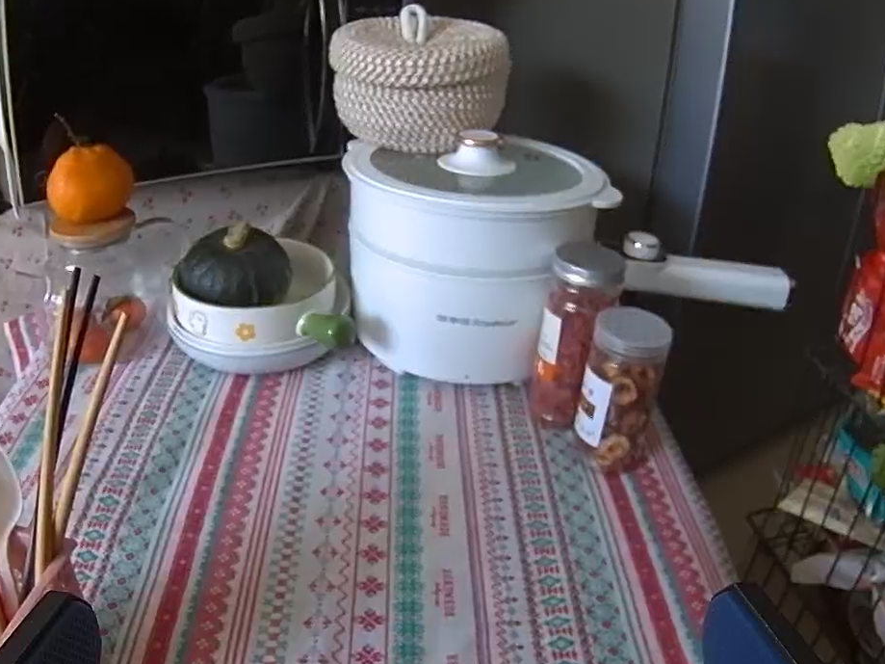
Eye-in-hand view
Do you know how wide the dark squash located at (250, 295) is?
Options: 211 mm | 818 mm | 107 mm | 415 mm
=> 107 mm
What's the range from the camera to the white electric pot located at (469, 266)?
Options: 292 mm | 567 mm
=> 567 mm
